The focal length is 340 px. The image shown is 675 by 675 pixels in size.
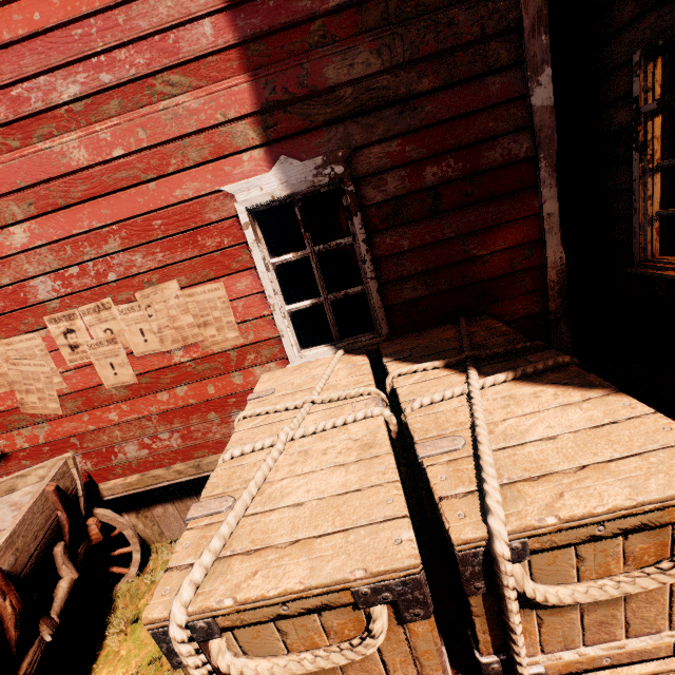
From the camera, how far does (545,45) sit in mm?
2408

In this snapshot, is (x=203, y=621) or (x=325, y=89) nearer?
(x=203, y=621)

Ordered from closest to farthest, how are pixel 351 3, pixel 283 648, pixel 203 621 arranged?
pixel 203 621 < pixel 283 648 < pixel 351 3

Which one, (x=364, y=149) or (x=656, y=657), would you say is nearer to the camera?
(x=656, y=657)

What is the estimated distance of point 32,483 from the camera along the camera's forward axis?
287 centimetres

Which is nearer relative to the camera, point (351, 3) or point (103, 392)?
point (351, 3)

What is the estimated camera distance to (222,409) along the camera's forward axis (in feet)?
10.8

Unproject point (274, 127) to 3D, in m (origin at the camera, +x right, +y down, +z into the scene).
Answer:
(-0.48, -1.59, 2.55)

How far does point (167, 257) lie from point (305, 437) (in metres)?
1.99

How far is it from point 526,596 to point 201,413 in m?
2.92

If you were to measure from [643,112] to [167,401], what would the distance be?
14.5 ft

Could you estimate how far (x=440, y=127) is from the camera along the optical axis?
8.44 ft

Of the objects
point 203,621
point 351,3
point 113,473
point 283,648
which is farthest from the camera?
point 113,473

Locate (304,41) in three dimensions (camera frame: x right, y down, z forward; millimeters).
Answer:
(-237, -2108, 2404)

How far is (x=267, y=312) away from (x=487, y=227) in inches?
78.6

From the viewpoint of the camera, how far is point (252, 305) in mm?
2977

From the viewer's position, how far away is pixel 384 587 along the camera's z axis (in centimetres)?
111

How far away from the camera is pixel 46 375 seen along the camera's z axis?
124 inches

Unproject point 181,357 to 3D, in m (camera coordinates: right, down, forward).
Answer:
(-1.44, 0.18, 3.11)

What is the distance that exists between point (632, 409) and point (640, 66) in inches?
94.8

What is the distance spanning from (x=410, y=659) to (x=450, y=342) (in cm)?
187

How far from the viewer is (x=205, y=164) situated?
8.64ft

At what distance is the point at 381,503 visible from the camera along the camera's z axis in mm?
1327
